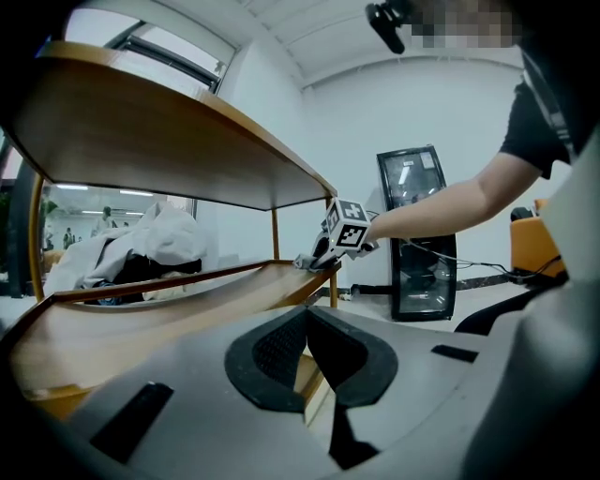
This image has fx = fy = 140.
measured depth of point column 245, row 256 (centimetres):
61.6
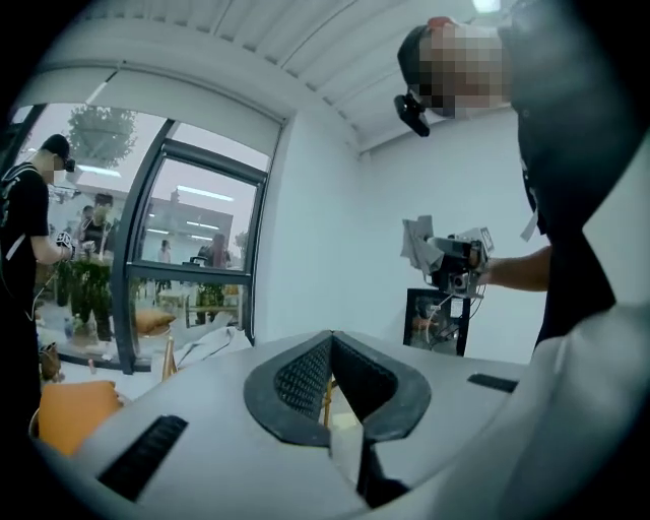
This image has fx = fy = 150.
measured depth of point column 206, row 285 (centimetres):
89.6
